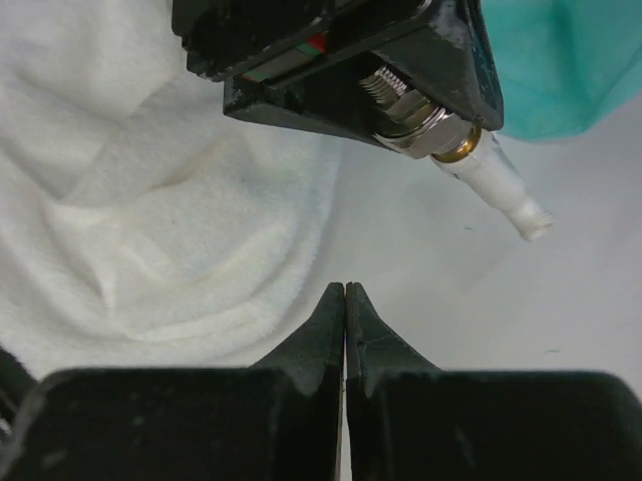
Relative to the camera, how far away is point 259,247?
0.260 m

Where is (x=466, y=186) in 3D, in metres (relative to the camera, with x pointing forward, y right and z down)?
(0.376, 0.129, -0.048)

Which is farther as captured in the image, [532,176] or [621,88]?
[532,176]

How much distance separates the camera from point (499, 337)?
0.366 meters

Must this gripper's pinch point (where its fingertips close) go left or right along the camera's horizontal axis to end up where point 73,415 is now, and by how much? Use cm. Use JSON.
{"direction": "left", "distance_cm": 2.7}

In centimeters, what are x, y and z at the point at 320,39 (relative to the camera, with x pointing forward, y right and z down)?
(10.4, 0.0, -4.8)

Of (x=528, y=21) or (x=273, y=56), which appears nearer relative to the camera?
(x=273, y=56)

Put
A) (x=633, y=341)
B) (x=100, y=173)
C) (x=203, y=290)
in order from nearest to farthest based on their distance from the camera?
(x=100, y=173) → (x=203, y=290) → (x=633, y=341)

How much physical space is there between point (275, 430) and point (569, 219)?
436 millimetres

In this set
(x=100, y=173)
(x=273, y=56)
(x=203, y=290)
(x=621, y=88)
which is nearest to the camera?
(x=273, y=56)

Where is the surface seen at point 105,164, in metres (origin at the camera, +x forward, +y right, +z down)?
(0.236, -0.113, -0.040)

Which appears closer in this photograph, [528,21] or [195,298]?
[195,298]

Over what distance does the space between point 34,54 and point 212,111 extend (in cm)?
13.0

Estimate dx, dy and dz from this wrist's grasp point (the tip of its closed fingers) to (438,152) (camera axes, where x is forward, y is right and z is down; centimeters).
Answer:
(1.4, 3.7, -5.1)

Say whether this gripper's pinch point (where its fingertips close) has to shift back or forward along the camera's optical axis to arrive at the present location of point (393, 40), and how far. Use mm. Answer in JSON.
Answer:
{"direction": "back", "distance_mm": 51}

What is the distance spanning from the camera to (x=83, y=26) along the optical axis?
28.9 centimetres

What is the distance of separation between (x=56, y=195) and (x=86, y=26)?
118 millimetres

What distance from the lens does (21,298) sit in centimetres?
26.5

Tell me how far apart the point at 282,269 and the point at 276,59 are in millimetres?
181

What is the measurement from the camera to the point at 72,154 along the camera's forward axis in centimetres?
27.1

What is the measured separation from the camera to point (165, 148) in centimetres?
23.9

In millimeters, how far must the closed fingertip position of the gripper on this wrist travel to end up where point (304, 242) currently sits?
146

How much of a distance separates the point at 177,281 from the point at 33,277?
92 millimetres

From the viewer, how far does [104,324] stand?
268 millimetres

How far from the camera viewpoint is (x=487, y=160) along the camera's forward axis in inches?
6.89

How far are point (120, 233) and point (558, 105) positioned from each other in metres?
0.384

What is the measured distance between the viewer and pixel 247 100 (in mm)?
142
